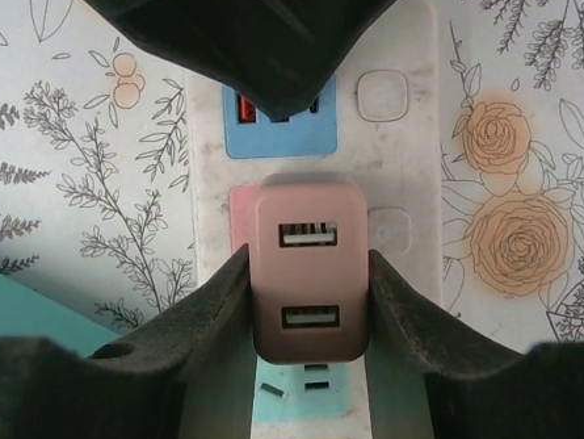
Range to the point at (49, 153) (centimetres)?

18.5 centimetres.

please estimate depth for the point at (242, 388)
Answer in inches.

4.6 inches.

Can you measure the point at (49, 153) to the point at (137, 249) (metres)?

0.046 metres.

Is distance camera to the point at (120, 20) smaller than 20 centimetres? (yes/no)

Yes.

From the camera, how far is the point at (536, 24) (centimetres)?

18.0 centimetres.

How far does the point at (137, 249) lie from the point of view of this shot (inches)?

7.5 inches.

